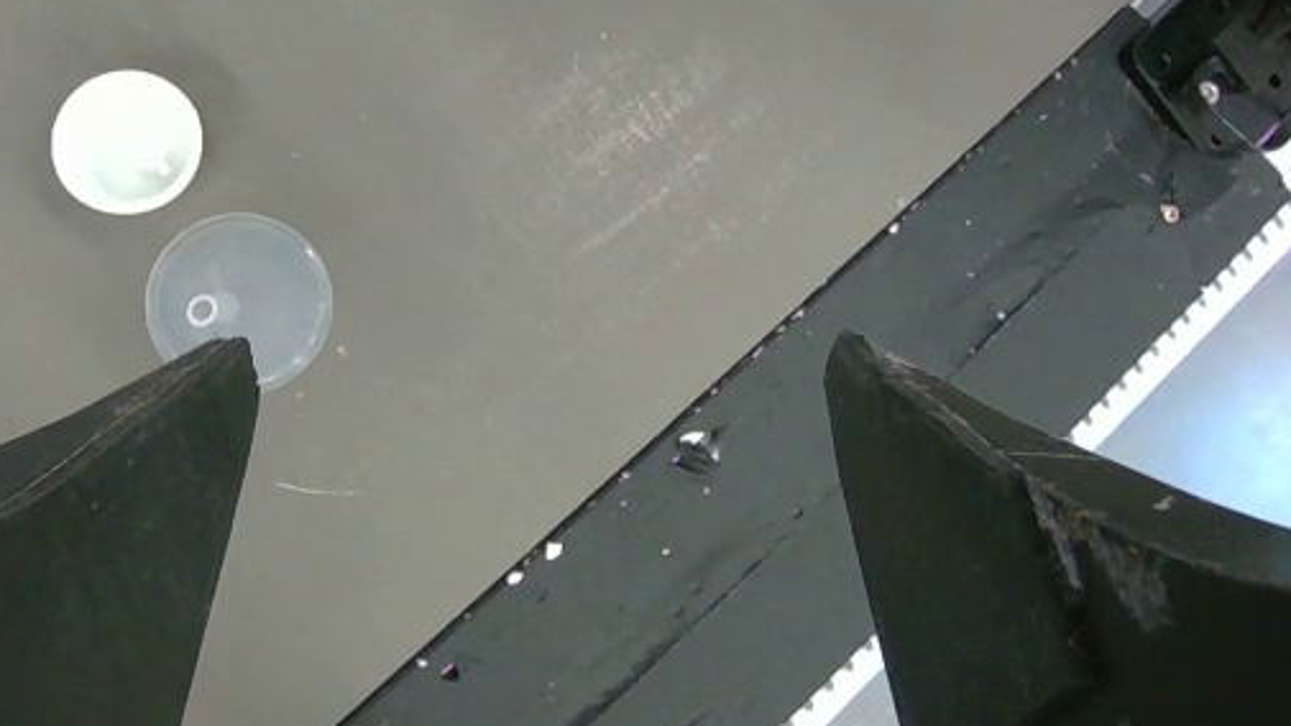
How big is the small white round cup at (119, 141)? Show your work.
Actual span ≈ 4.5 cm
Opposite edges: (52, 141), (200, 141)
Span in the image = 200 - 52 = 148 px
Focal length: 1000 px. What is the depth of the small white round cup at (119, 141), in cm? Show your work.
Distance from the camera = focal length * actual span / span in the image = 1000 * 4.5 / 148 = 30.4 cm
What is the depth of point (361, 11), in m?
0.368
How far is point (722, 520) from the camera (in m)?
0.381
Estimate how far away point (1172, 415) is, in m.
0.421
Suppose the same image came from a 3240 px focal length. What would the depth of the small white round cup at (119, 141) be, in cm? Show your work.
Distance from the camera = focal length * actual span / span in the image = 3240 * 4.5 / 148 = 98.5 cm
